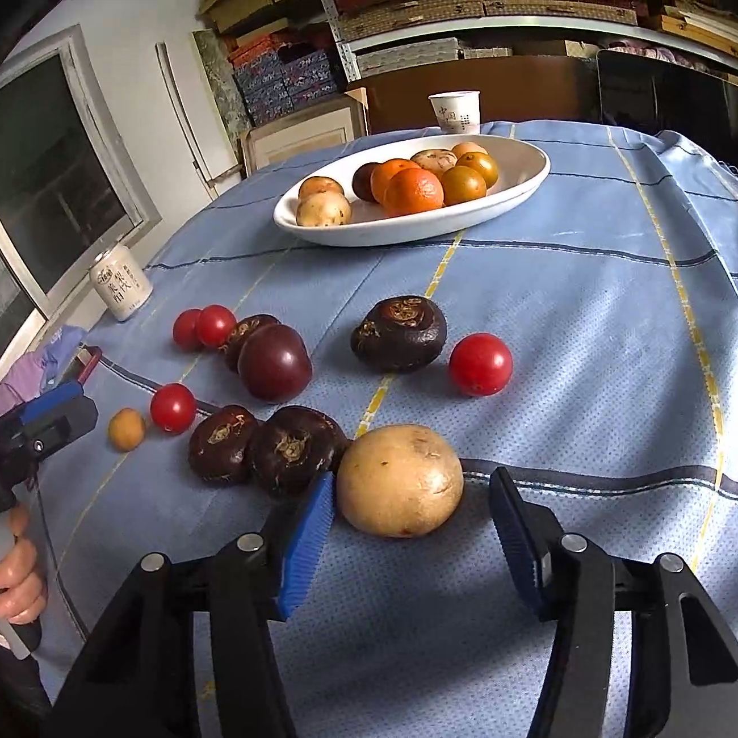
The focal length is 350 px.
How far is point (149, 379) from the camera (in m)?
0.22
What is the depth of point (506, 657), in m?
0.08
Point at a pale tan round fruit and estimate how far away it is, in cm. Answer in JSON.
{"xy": [400, 475], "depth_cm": 10.7}
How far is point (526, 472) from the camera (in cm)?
12.6
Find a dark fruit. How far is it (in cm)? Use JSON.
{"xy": [403, 334], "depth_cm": 15.7}
